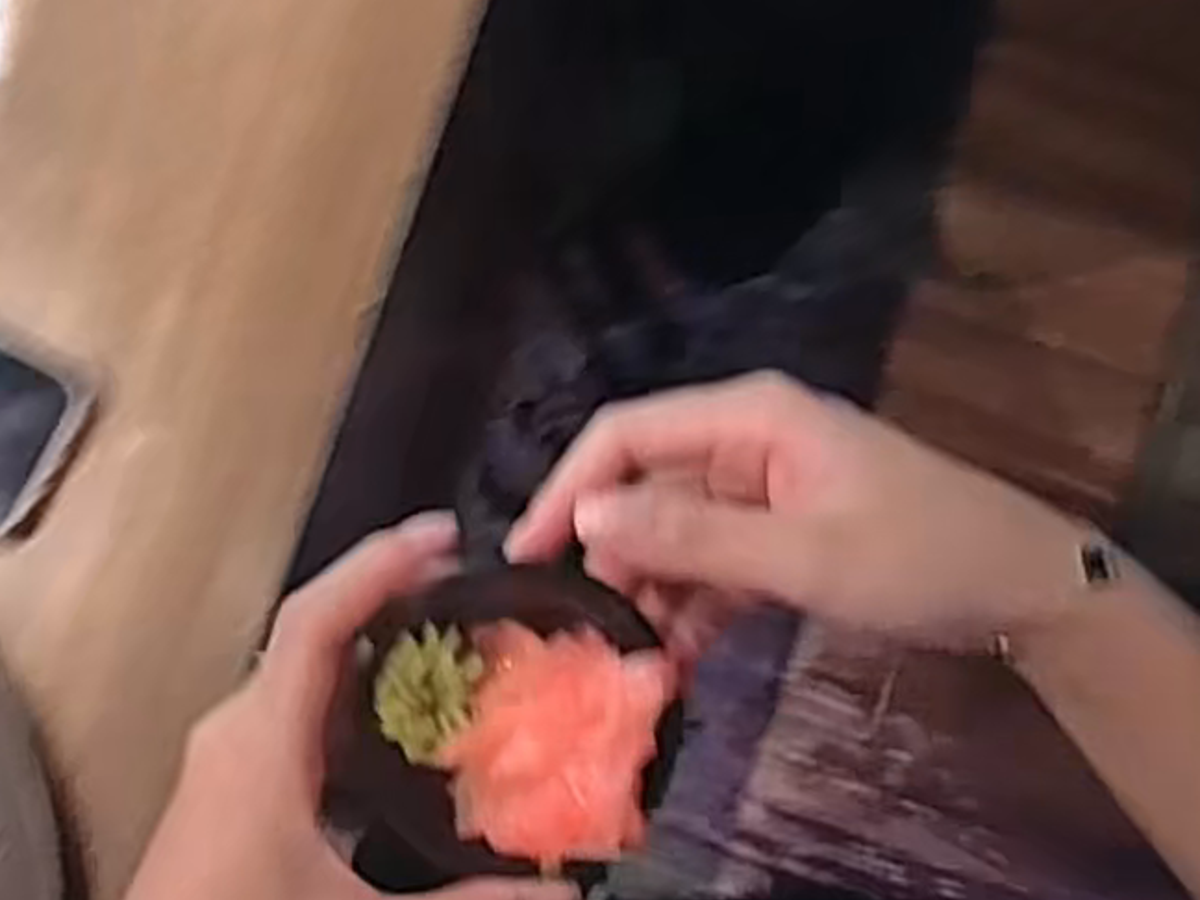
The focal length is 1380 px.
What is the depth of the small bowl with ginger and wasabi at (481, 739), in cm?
35.9
